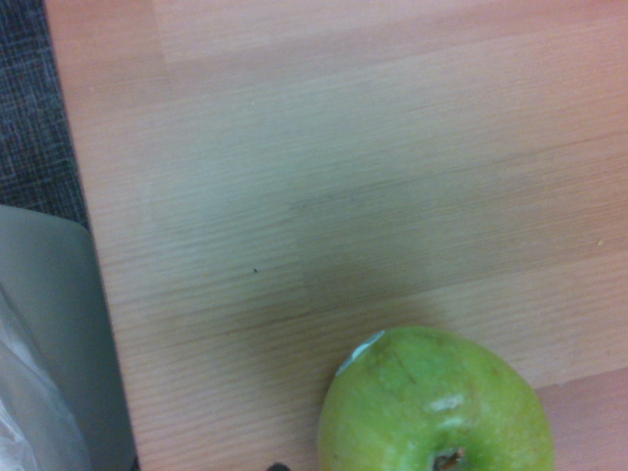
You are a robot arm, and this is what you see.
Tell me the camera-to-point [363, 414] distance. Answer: 0.173 meters
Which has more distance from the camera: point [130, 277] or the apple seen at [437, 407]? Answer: Point [130, 277]
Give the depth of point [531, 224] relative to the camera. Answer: 0.239 meters
